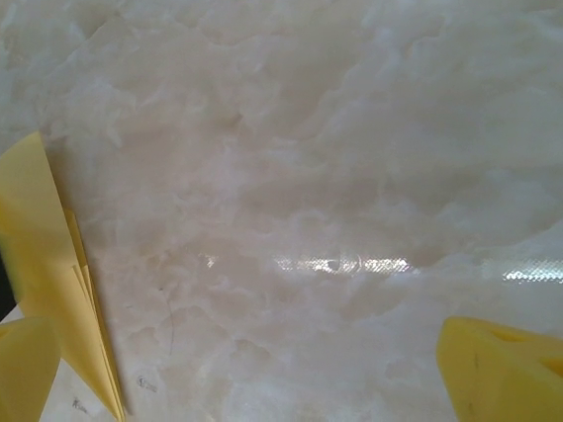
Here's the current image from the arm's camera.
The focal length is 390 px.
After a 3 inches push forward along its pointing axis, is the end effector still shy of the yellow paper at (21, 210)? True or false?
True
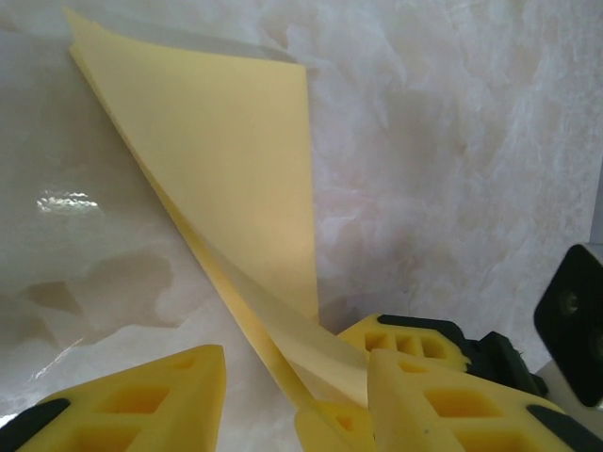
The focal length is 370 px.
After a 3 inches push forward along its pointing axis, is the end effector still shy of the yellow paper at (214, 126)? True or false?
False
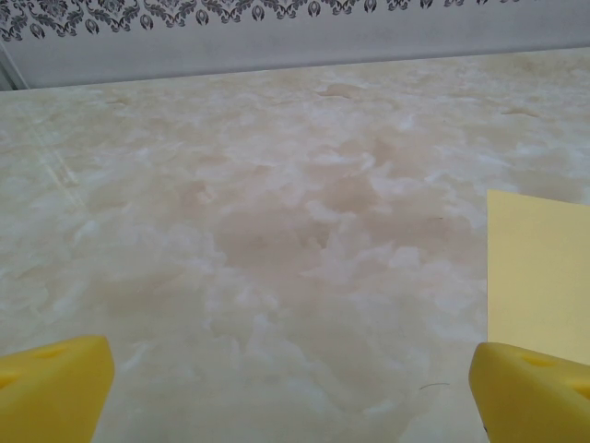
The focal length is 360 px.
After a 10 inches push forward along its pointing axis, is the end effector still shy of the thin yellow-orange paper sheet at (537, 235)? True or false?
False
